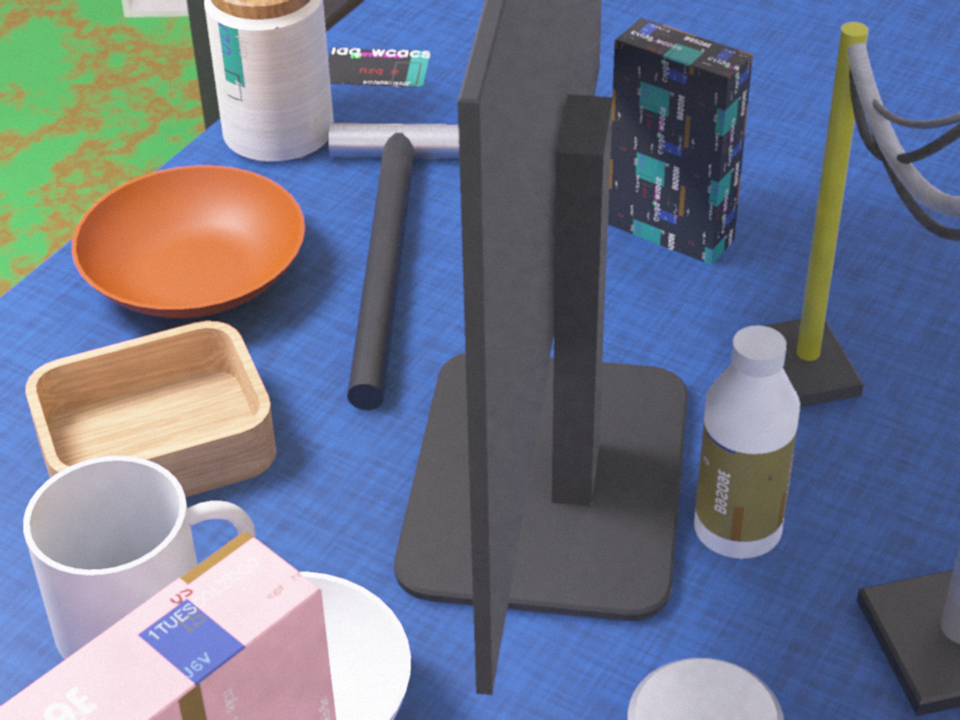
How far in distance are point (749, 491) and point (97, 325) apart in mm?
494

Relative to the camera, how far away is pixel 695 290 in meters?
1.284

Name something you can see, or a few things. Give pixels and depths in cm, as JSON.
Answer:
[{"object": "card", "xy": [377, 67], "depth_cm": 150.7}, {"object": "monitor", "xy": [511, 323], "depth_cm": 79.3}]

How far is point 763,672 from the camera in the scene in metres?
1.028

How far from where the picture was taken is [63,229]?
2.711 meters

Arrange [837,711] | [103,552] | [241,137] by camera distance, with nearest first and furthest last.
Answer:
[837,711] → [103,552] → [241,137]

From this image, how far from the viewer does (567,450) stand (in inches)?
42.66

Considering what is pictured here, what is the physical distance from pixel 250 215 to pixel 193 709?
2.307ft

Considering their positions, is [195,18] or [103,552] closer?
[103,552]

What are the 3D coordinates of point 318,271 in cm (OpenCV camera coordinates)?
(-11.9, -6.5, 130.7)

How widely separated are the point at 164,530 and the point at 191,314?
213 mm

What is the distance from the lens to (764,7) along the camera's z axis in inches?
61.78

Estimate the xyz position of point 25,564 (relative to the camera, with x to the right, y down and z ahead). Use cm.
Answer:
(-28.2, 12.7, 110.0)

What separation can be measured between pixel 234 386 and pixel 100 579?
0.865 ft

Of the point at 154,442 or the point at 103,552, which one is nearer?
the point at 103,552

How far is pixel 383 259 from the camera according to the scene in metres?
1.276

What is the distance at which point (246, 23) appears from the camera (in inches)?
52.02

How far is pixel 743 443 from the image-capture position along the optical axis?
40.46 inches
